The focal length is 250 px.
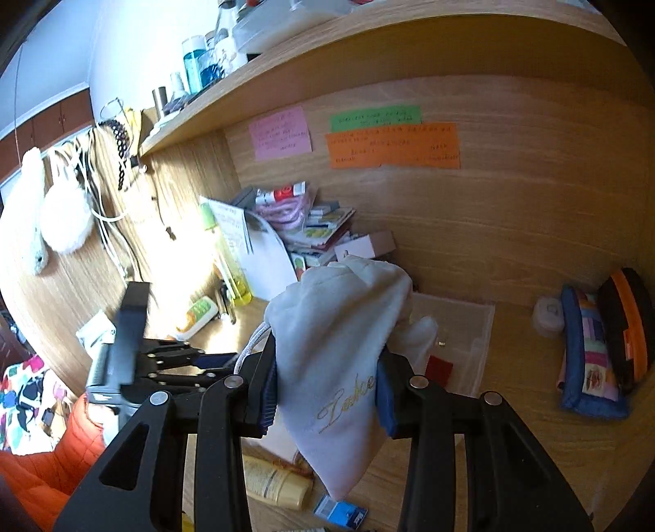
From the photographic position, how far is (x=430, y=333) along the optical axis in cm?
11.4

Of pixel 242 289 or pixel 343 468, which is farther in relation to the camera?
pixel 242 289

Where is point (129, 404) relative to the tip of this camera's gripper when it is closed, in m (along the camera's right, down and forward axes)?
(-0.161, 0.072, 0.012)

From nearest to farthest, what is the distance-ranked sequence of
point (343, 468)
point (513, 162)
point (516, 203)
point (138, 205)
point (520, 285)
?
point (343, 468) < point (513, 162) < point (516, 203) < point (520, 285) < point (138, 205)

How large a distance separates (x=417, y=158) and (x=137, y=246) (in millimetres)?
497

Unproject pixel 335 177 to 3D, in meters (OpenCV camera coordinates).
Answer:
(0.021, -0.160, 0.406)

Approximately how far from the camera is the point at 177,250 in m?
0.45

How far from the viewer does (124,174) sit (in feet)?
1.02

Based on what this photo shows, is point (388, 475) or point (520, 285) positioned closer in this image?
point (388, 475)

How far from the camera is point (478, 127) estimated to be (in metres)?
0.23

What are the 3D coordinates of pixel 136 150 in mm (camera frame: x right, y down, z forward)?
(-321, -209, 307)

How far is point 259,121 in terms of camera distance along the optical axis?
16.31 inches

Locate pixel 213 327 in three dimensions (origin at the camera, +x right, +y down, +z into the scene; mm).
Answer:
(-216, 107, 455)

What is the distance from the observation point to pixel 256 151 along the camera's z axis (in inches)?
18.33

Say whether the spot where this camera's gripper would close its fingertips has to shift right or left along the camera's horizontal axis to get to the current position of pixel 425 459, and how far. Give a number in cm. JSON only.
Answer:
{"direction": "right", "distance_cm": 2.3}

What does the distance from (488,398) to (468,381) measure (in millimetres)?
241

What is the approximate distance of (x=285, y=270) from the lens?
0.41 meters

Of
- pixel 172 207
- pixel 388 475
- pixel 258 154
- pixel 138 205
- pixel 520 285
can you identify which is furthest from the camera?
pixel 258 154

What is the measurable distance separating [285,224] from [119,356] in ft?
1.00

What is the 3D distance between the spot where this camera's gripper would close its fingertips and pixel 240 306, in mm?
408

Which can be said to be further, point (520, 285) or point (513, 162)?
point (520, 285)

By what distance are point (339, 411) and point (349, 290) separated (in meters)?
0.05

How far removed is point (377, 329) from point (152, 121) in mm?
499

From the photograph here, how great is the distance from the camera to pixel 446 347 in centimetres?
30.1

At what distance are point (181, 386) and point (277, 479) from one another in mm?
131

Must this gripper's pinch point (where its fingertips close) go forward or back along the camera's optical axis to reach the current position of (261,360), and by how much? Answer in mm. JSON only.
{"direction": "back", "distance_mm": 38}

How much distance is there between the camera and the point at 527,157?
0.21 metres
